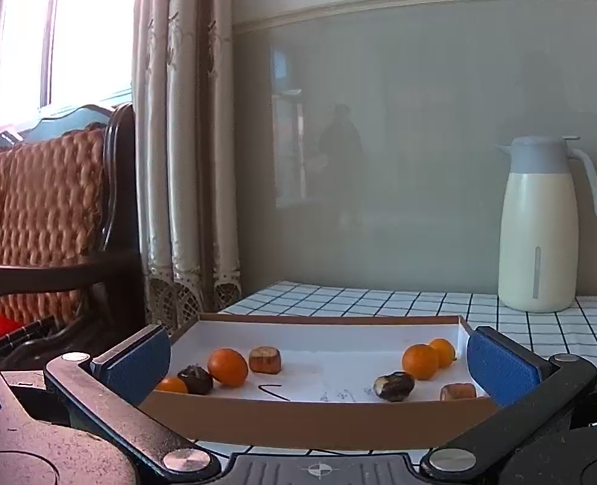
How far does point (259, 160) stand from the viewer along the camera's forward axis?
0.936 metres

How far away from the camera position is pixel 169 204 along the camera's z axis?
860mm

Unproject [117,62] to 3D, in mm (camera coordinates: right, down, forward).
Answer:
(-555, -535, 1218)

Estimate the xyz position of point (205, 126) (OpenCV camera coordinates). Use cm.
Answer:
(-18.9, -23.1, 87.9)

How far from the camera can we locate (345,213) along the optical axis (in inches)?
34.46

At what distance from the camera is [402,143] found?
81.1 centimetres

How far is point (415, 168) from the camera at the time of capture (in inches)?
31.81

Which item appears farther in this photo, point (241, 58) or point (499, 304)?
point (241, 58)

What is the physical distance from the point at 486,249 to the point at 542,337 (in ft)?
0.841

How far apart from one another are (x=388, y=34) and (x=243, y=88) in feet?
1.084

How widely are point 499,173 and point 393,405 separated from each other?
56.1 centimetres

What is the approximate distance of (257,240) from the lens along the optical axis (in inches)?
37.90

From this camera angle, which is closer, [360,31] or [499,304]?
[499,304]

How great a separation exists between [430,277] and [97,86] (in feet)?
3.725

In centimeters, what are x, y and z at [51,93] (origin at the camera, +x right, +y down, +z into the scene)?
(-89.3, -52.1, 138.7)

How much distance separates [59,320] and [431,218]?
0.831m

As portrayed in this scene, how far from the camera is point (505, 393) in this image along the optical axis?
10.8 cm

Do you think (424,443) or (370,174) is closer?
(424,443)

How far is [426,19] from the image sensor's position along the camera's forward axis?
0.756 meters

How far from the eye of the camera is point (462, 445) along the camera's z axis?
0.065 meters

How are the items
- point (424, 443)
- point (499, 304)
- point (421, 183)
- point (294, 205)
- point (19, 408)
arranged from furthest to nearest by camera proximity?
point (294, 205) > point (421, 183) > point (499, 304) > point (424, 443) > point (19, 408)

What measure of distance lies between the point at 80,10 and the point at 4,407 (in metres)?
1.627

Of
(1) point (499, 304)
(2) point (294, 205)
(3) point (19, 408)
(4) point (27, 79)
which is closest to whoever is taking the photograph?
(3) point (19, 408)
